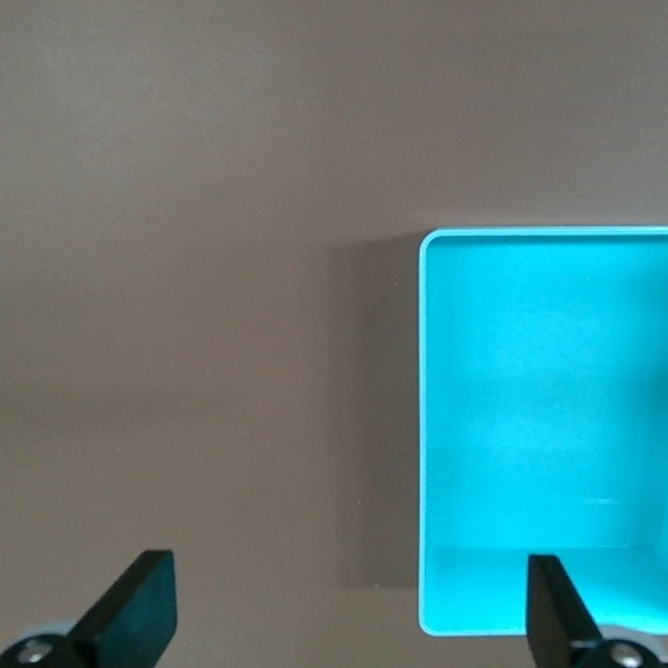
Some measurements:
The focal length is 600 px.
Q1. For a student exercise: find the displacement, in the gripper frame, from the fingertips to the cyan plastic bin at (597, 361).
a. left by 19 centimetres, up by 1 centimetre, forward by 35 centimetres b. right by 19 centimetres, up by 1 centimetre, forward by 35 centimetres
A1. b. right by 19 centimetres, up by 1 centimetre, forward by 35 centimetres

